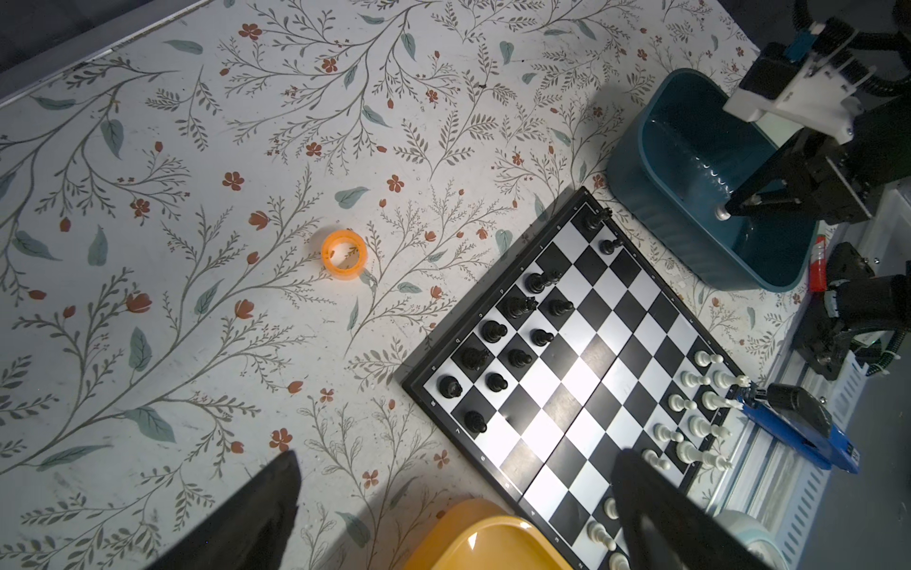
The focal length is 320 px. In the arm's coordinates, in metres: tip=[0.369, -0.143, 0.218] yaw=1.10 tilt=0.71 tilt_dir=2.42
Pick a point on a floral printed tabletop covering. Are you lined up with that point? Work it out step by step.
Floral printed tabletop covering: pixel (280, 121)
Going straight down, the gripper lands at: (405, 397)
Gap right in the picture ≈ -0.126 m
Gap up in the picture ≈ 0.237 m
Picture right, in the arm's axes = (cos(yaw), sin(yaw)) = (cos(1.10), sin(1.10)) = (0.454, 0.891)
Picture up, in the arm's axes = (-sin(yaw), cos(yaw)) = (-0.891, 0.454)
Move = gap right × picture right + gap up × picture up = -0.126 × (0.454, 0.891) + 0.237 × (-0.891, 0.454) = (-0.268, -0.005) m
New position = tip + move = (0.369, -0.143) + (-0.268, -0.005) = (0.101, -0.148) m
Length of the move = √((-0.268)² + (-0.005)²) = 0.268 m
Lined up (within 0.02 m)? 0.268 ≥ 0.02, so no
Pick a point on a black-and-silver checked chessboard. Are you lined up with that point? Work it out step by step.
Black-and-silver checked chessboard: pixel (580, 406)
Going straight down, the gripper lands at: (405, 397)
Gap right in the picture ≈ 0.169 m
Gap up in the picture ≈ -0.012 m
Picture right, in the arm's axes = (cos(yaw), sin(yaw)) = (cos(1.10), sin(1.10)) = (0.454, 0.891)
Picture up, in the arm's axes = (-sin(yaw), cos(yaw)) = (-0.891, 0.454)
Move = gap right × picture right + gap up × picture up = 0.169 × (0.454, 0.891) + (-0.012) × (-0.891, 0.454) = (0.087, 0.145) m
New position = tip + move = (0.369, -0.143) + (0.087, 0.145) = (0.456, 0.002) m
Length of the move = √(0.087² + 0.145²) = 0.169 m
Lined up (within 0.02 m)? 0.169 ≥ 0.02, so no
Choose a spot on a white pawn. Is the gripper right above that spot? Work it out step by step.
White pawn: pixel (703, 359)
Going straight down, the gripper lands at: (405, 397)
Gap right in the picture ≈ 0.322 m
Gap up in the picture ≈ 0.030 m
Picture right, in the arm's axes = (cos(yaw), sin(yaw)) = (cos(1.10), sin(1.10)) = (0.454, 0.891)
Picture up, in the arm's axes = (-sin(yaw), cos(yaw)) = (-0.891, 0.454)
Move = gap right × picture right + gap up × picture up = 0.322 × (0.454, 0.891) + 0.030 × (-0.891, 0.454) = (0.119, 0.301) m
New position = tip + move = (0.369, -0.143) + (0.119, 0.301) = (0.488, 0.158) m
Length of the move = √(0.119² + 0.301²) = 0.324 m
Lined up (within 0.02 m)? 0.324 ≥ 0.02, so no
